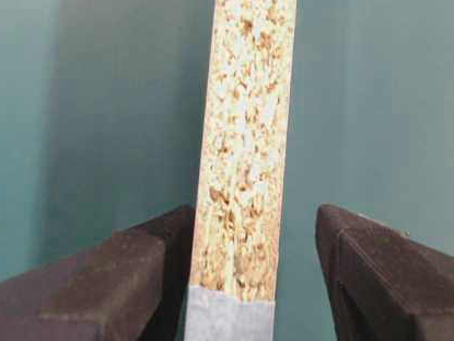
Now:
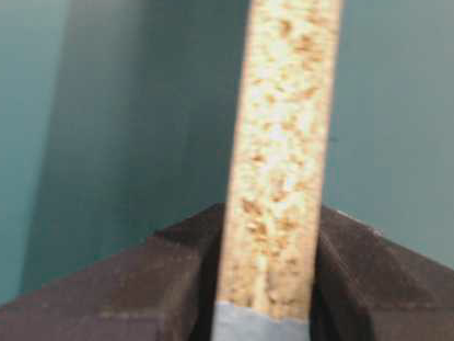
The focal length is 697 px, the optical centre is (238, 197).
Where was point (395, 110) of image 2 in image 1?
[334, 95]
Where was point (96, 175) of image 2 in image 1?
[53, 181]
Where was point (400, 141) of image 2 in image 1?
[341, 125]
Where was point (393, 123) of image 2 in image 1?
[333, 108]
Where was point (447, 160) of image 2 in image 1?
[388, 139]
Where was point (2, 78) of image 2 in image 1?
out of view
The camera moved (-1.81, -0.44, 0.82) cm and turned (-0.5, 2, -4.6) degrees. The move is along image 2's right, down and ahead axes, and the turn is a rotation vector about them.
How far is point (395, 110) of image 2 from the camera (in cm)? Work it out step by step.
In image 1: (334, 95)
Lens distortion: small
Corrected for the turn = (334, 95) rotated by (0.5, -2, 4.6) degrees = (318, 96)
Parallax in x = 318 - 395 = -77 px
Pixels from centre = 318 - 238 = 80 px
Depth = (focal length × move right - pixels from centre × move ahead) / parallax = (697 × (-1.81) - 80 × 0.82) / (-77) = (-1261.57 - 65.6) / (-77) = -1327.17 / (-77) = 17.2 cm
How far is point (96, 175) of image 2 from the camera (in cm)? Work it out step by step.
In image 1: (53, 181)
Lens distortion: small
Corrected for the turn = (53, 181) rotated by (0.5, -2, 4.6) degrees = (29, 159)
Parallax in x = 29 - 96 = -67 px
Pixels from centre = 29 - 238 = -209 px
Depth = (focal length × move right - pixels from centre × move ahead) / parallax = (697 × (-1.81) - (-209) × 0.82) / (-67) = (-1261.57 - (-171.38)) / (-67) = -1090.19 / (-67) = 16.3 cm
